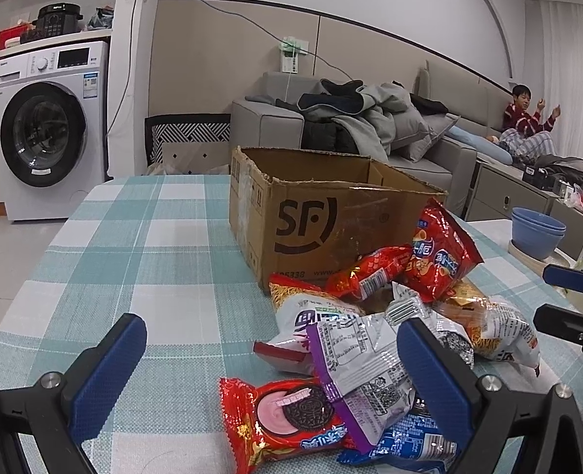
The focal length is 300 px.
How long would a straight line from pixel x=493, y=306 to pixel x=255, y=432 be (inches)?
9.6 inches
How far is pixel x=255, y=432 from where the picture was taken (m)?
0.156 meters
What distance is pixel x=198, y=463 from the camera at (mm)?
150 millimeters
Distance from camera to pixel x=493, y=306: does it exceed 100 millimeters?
yes
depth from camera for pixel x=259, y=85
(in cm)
217.6 centimeters
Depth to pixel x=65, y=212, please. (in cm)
131.8 centimeters
